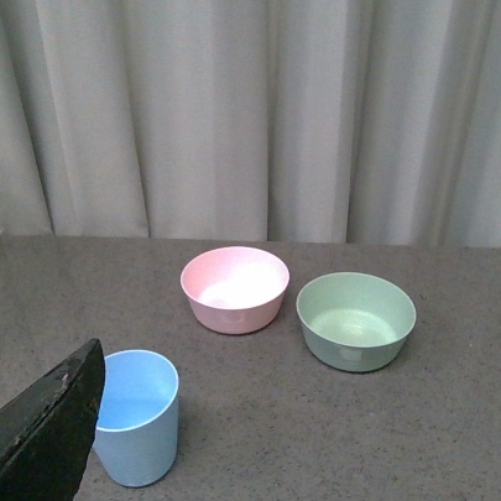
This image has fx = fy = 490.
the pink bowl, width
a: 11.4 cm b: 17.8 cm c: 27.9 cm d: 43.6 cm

a

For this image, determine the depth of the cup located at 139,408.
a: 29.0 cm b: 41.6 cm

b

